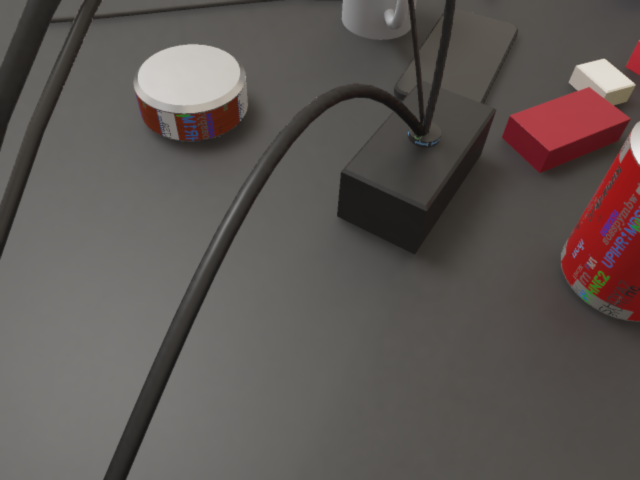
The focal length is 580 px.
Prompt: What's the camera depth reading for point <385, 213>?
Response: approx. 14.7 inches

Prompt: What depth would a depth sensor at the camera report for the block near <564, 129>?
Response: approx. 17.2 inches

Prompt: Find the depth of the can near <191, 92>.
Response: approx. 16.9 inches

